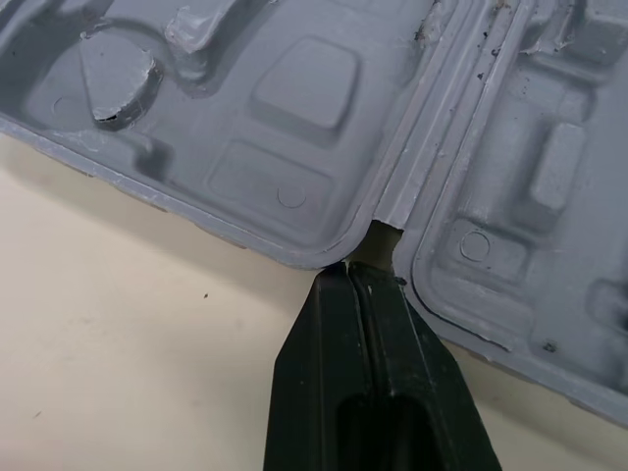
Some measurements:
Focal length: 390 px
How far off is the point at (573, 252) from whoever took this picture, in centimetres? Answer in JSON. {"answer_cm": 10.4}
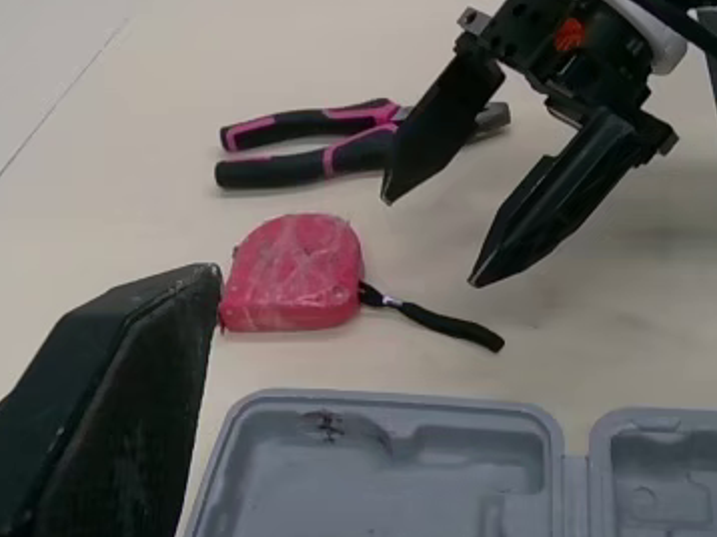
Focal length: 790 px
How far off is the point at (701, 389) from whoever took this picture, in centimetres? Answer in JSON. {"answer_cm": 28.7}
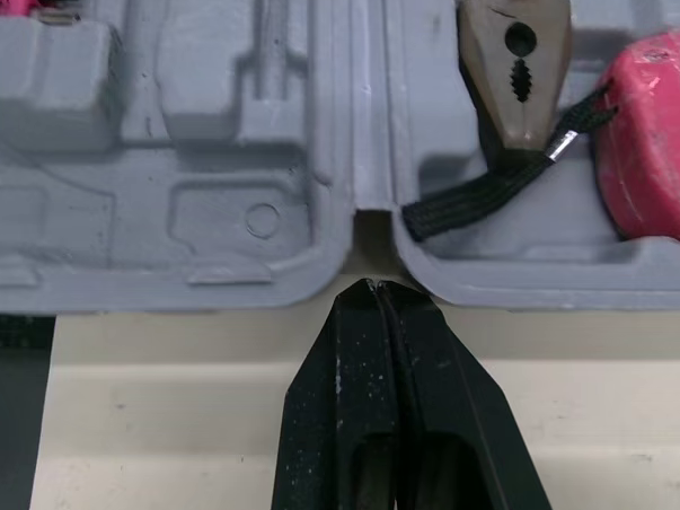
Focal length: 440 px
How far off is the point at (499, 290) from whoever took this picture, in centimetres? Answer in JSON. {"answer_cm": 8.3}
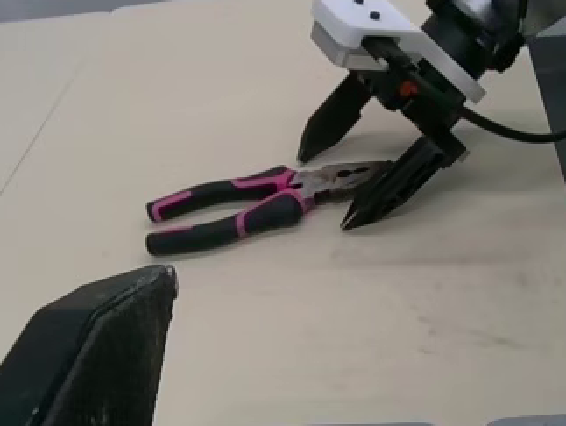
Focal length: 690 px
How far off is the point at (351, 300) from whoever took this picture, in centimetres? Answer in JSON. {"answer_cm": 37.5}
